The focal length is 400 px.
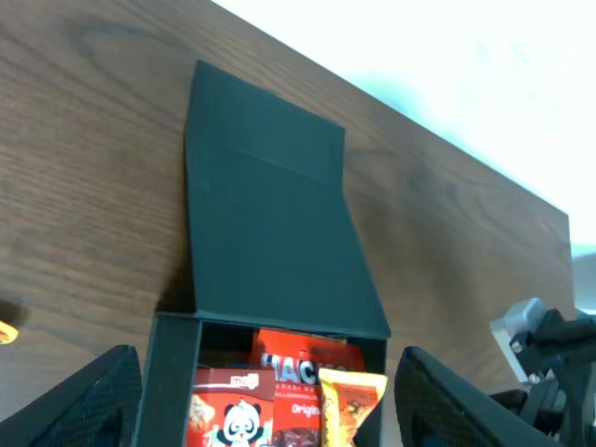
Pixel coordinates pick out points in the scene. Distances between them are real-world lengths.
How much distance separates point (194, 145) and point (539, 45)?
0.396m

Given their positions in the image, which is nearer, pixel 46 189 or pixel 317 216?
pixel 46 189

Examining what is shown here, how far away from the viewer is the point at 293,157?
443 mm

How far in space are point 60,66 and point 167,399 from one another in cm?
26.8

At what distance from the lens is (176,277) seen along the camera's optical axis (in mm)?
343

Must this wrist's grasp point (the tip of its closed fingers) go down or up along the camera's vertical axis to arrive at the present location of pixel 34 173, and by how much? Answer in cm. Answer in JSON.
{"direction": "up", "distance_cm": 7.1}

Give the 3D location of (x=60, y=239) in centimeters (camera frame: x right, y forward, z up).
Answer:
(-17.9, 28.8, -1.2)

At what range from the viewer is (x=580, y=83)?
521mm

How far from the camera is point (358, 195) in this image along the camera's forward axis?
0.504 meters

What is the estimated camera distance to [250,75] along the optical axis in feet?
1.389

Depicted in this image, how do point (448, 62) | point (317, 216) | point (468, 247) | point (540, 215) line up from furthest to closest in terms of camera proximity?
point (540, 215)
point (468, 247)
point (448, 62)
point (317, 216)

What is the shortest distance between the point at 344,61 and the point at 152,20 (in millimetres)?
237

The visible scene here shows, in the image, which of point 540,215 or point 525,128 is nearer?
point 525,128

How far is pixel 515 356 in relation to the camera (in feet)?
0.784

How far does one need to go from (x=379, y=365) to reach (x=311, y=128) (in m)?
0.263

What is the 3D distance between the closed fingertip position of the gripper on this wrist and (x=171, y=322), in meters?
0.226

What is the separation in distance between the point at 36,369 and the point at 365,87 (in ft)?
1.574

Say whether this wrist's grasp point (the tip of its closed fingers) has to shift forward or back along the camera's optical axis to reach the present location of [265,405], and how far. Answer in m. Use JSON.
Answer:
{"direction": "forward", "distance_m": 0.197}

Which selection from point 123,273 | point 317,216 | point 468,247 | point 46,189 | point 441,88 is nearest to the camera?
point 46,189

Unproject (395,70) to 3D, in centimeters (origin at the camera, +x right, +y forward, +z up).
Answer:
(12.0, 51.2, 19.1)

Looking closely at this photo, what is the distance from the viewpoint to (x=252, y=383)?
289 mm

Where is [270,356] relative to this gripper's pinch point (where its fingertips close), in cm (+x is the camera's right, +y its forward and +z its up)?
(-1.5, 24.5, -7.9)

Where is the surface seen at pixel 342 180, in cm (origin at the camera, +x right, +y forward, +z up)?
(5.1, 48.9, 5.1)

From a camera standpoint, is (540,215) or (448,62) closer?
(448,62)

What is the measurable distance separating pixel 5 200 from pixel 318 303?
0.251 m

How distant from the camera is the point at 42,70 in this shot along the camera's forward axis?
0.296 meters

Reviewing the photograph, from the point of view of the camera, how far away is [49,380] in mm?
272
